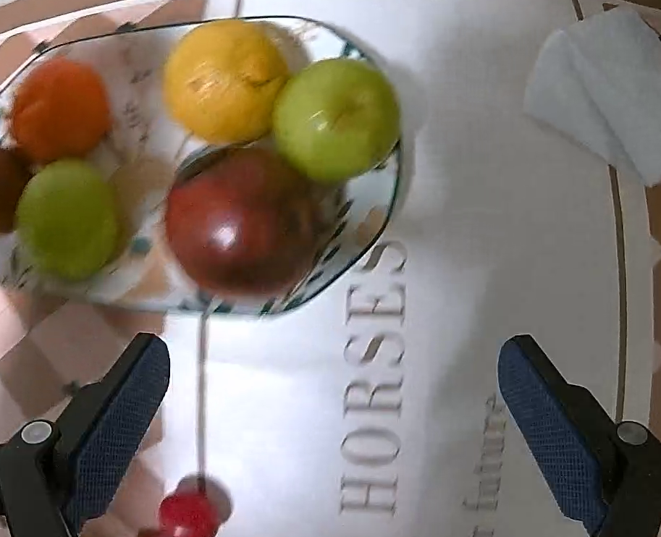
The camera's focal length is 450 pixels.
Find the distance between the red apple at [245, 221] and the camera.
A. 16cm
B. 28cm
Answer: A. 16cm
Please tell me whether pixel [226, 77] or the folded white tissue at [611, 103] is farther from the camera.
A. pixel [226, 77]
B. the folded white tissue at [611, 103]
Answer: B. the folded white tissue at [611, 103]
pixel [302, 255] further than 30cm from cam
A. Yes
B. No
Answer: B. No
